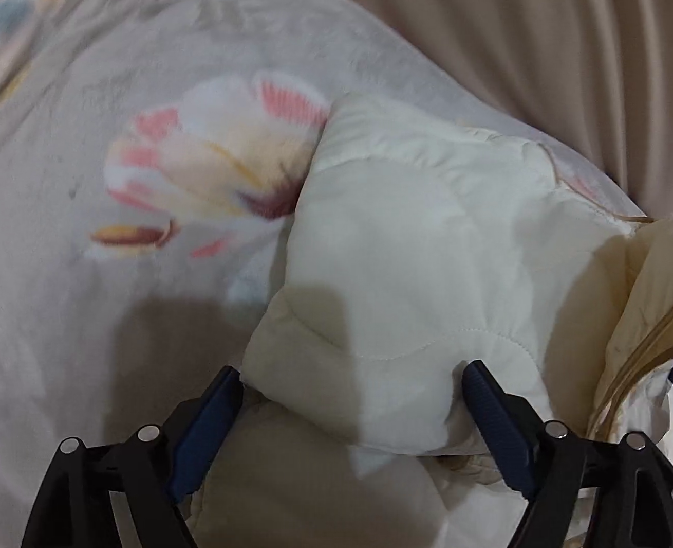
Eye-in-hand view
Q1. Need depth of the point at column 228, row 100 from the camera.
a) 76.8 cm
b) 147.7 cm
c) 39.9 cm
d) 20.7 cm
A1. d)

Q2. Tell me how much more distant the point at column 429, row 24 is than the point at column 545, row 205.
a) 4.3 cm
b) 3.0 cm
c) 6.3 cm
d) 9.1 cm
A2. d)

Q3. checking depth order, the point at column 121, row 219 or the point at column 335, row 261 nearer the camera?
a) the point at column 335, row 261
b) the point at column 121, row 219
A3. a)

Q4. How far away from the viewer does the point at column 209, row 329 sit?
a) 13.7 cm
b) 6.4 cm
A4. a)

Q5. Camera-to-point at column 392, row 345 range?
a) 20.8 cm
b) 11.9 cm
A5. b)

Q6. Tell me how far it is between the point at column 335, row 261 and the point at column 545, row 205.
a) 76.1 cm
b) 166.1 cm
c) 16.0 cm
d) 34.8 cm
A6. c)

